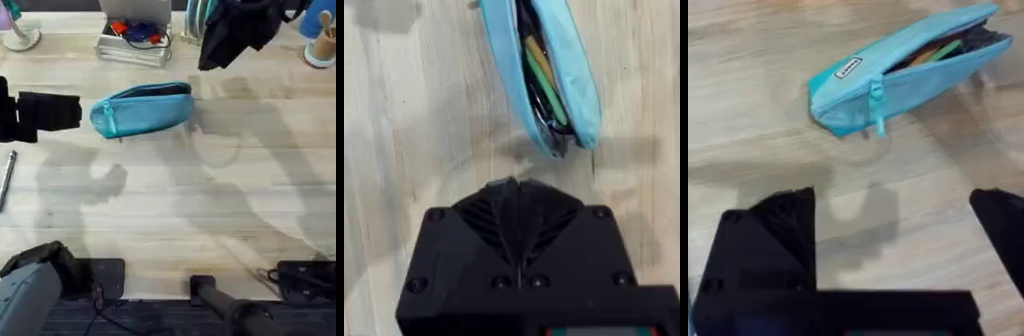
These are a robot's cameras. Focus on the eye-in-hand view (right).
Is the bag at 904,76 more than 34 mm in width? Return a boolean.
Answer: true
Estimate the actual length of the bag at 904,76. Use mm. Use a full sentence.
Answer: The estimated length of the bag at 904,76 is 223 mm.
